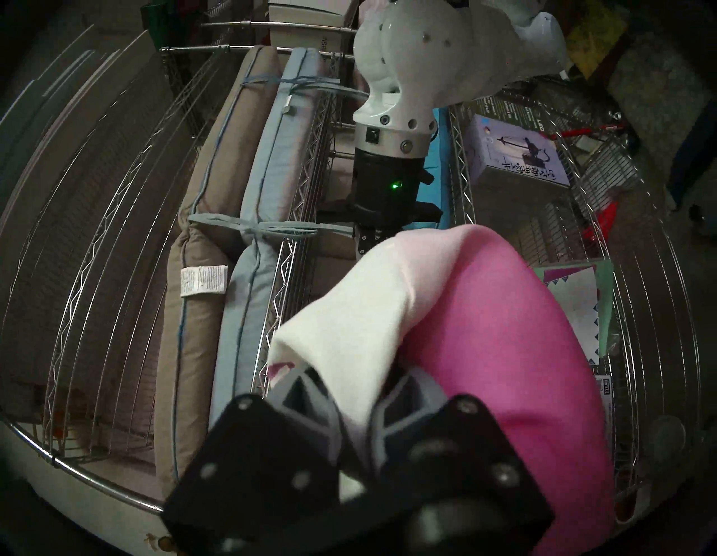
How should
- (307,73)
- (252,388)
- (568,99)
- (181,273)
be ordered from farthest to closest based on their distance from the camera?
(568,99) → (307,73) → (181,273) → (252,388)

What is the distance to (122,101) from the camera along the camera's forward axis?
644mm

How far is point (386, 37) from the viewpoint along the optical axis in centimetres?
17.4

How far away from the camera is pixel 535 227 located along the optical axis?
4.248ft

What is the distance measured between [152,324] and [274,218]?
674 millimetres

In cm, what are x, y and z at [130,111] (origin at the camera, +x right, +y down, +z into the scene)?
(-70.7, -51.5, 69.7)

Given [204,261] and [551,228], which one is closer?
[204,261]

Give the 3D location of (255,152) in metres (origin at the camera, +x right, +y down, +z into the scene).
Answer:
(-0.235, -0.290, 0.614)

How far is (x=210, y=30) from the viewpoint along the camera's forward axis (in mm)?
875

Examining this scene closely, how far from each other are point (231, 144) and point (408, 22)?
1.768 feet

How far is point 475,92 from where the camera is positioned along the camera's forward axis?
0.738 feet

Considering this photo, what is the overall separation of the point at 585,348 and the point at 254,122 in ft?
3.125

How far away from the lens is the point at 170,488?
0.369 metres

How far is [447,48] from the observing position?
0.178m

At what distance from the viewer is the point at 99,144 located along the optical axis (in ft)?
2.003

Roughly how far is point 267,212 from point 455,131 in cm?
53.3

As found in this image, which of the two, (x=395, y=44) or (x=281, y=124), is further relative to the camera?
(x=281, y=124)

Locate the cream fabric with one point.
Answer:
[349,330]
